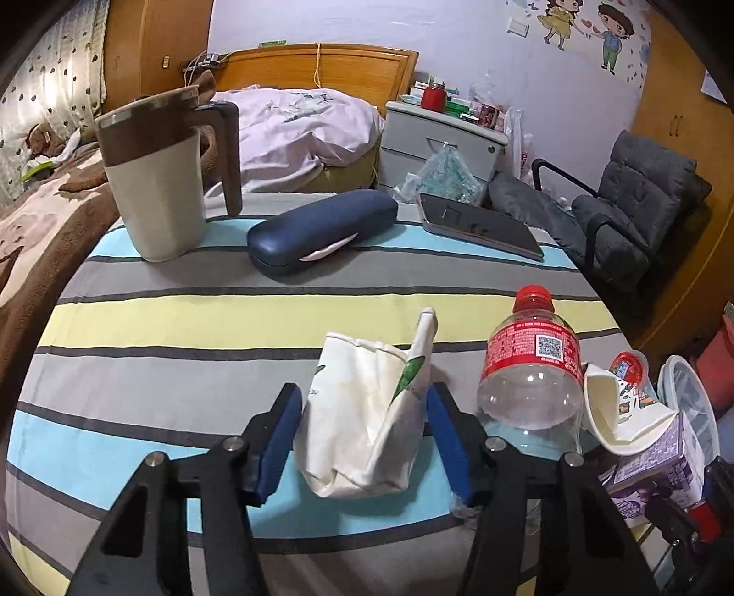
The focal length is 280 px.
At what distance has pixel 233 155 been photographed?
160 millimetres

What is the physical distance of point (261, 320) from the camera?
16.8cm

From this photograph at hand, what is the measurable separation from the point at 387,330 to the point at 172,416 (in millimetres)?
138

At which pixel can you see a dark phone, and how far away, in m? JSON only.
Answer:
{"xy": [477, 224], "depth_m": 0.290}

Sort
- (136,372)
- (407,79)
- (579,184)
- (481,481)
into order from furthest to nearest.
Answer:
(407,79) > (579,184) > (136,372) > (481,481)

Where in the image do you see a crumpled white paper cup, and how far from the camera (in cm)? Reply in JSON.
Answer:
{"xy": [363, 413], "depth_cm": 10.3}

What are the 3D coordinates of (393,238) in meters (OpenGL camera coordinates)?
(0.028, 0.072, -0.253)

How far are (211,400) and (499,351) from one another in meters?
0.152

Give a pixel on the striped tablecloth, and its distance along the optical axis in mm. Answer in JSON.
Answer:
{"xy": [184, 320], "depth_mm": 156}

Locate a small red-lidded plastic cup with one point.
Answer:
[629, 367]

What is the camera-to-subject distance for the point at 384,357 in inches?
4.64

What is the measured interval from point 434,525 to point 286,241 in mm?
192

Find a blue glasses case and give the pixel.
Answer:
(321,229)

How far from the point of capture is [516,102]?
0.813 metres

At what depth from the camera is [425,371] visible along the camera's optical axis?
11.2 centimetres

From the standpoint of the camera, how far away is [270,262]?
18.5cm

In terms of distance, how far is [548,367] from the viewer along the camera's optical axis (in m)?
0.107

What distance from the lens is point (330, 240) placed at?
205 mm

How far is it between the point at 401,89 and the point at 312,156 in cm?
68.9

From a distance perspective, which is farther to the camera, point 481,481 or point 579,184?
point 579,184

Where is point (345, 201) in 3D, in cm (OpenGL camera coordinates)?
(-1.5, 10.0, -23.2)

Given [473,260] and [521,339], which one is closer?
[521,339]

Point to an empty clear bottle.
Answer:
[532, 367]
